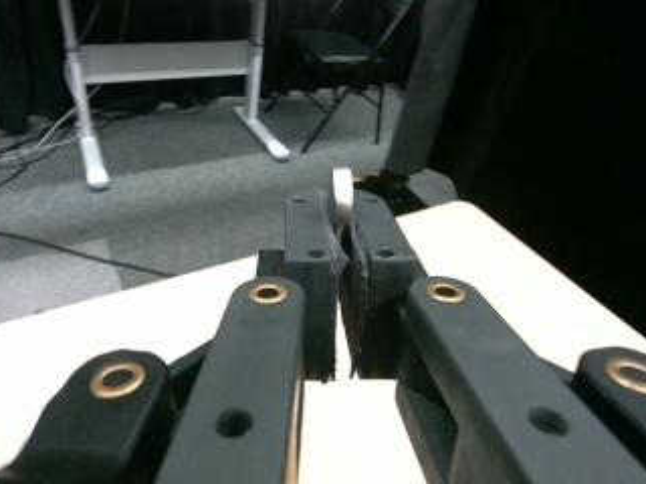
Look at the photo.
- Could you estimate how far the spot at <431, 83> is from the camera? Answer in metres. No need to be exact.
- Approximately 1.5 metres.
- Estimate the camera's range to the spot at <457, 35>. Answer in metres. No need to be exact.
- Approximately 1.4 metres.
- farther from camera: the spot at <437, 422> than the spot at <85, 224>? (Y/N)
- N.
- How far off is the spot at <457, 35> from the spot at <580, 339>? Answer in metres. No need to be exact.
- Approximately 1.1 metres.
